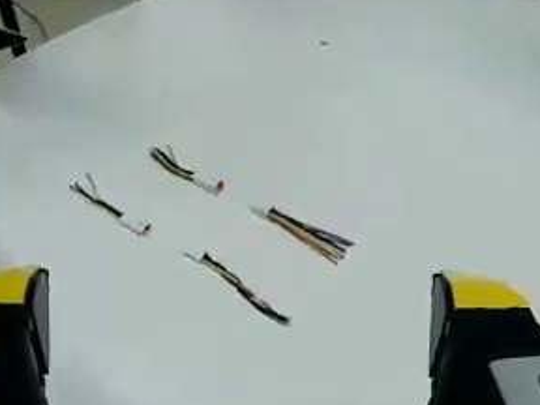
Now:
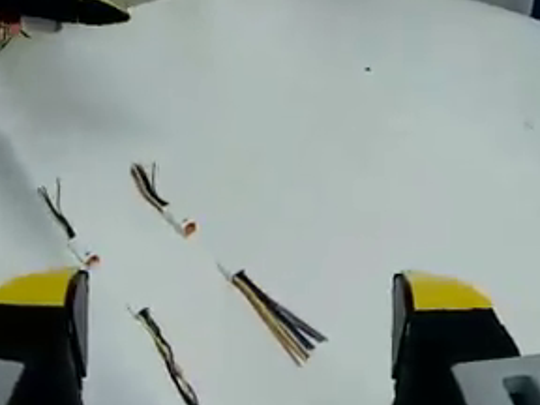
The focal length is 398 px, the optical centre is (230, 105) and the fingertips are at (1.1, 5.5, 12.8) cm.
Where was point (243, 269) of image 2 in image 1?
[273, 206]
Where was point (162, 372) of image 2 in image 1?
[234, 295]
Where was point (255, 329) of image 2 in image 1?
[296, 247]
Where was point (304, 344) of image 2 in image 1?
[339, 250]
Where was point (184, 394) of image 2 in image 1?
[259, 306]
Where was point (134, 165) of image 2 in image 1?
[153, 149]
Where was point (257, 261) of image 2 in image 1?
[281, 199]
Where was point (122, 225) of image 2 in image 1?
[160, 197]
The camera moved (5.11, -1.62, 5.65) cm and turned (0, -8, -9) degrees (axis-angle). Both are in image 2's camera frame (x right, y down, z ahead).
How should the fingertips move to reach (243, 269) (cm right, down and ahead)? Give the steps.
Match in image 1: (273, 206)
Lens distortion: small
Without the rotation = (273, 206) rotated by (0, 8, 9) degrees = (313, 218)
Parallax in x = 313 − 243 = 70 px
Pixels from centre = 313 − 230 = 83 px
Depth = (focal length × move right − pixels from centre × move ahead) ÷ parallax = (398 × 5.11 − 83 × 5.65) ÷ 70 = (2033.78 − 468.95) ÷ 70 = 1564.83 ÷ 70 = 22.4 cm
Right of the camera ≈ 0.8 cm
Down from the camera ≈ 9.8 cm
Offset = (right, down, depth) − fingertips = (0.8, 9.8, 22.4) − (1.1, 5.5, 12.8) = (-0.3, 4.3, 9.6) cm
Is that point where the fingertips would close? no
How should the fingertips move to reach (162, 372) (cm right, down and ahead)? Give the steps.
Match in image 1: (234, 295)
Lens distortion: too large to triangulate
Depth ≈ 16.8 cm
Right of the camera ≈ -3.5 cm
Down from the camera ≈ 13.7 cm
Offset = (right, down, depth) − fingertips = (-3.5, 13.7, 16.8) − (1.1, 5.5, 12.8) = (-4.6, 8.2, 4.0) cm
Is that point where the fingertips would close? no
